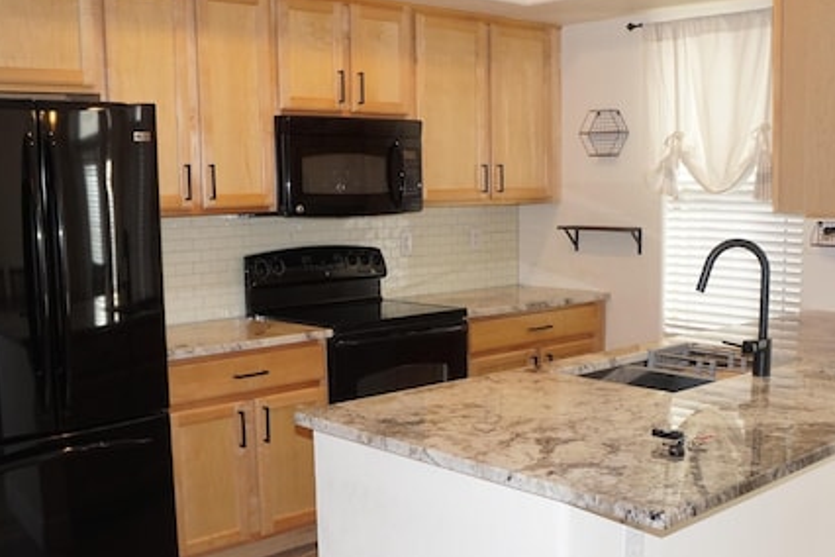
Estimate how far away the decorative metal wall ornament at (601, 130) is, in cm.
522.7
